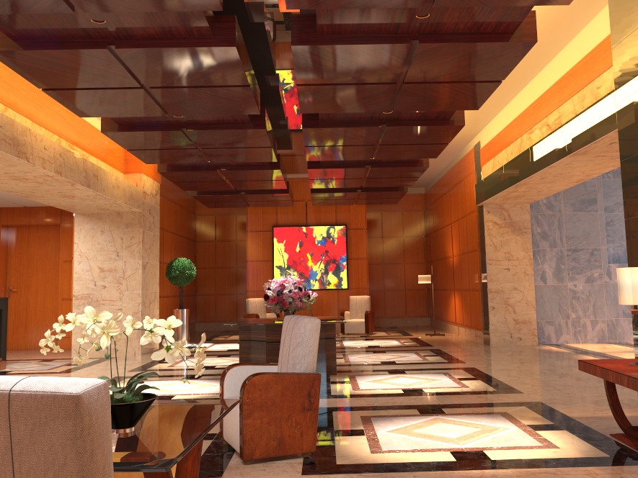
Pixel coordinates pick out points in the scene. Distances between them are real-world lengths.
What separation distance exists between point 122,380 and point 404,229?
11979 millimetres

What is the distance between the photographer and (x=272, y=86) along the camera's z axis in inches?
370

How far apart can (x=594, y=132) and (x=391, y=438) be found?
13.9 ft

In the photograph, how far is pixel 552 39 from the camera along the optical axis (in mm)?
7804

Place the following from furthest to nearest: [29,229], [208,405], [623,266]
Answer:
[29,229], [623,266], [208,405]

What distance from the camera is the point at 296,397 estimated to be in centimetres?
447

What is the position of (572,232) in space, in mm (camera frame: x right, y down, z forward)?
(4988, -136, 12485)

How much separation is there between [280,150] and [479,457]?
10148mm

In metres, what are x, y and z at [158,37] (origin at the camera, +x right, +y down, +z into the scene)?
(-1.39, -1.76, 5.53)

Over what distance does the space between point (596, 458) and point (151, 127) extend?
6.51 meters

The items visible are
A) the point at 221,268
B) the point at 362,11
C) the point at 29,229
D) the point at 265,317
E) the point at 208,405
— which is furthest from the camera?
the point at 221,268

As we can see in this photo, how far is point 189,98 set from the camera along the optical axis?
6996mm

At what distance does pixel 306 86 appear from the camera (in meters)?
6.66

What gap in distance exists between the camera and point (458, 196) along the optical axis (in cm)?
1448

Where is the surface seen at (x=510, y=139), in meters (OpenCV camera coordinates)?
(3.17, -1.65, 10.43)

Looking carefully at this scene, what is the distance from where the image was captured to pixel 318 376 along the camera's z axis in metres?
4.54

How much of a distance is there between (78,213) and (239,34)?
25.7 ft

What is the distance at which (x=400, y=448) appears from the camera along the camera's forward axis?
4685 mm

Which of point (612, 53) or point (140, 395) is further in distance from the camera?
point (612, 53)

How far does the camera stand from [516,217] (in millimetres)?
12375

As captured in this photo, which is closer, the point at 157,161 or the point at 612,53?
the point at 612,53

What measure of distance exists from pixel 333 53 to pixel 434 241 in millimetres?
12513

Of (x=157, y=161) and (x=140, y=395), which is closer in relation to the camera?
(x=140, y=395)
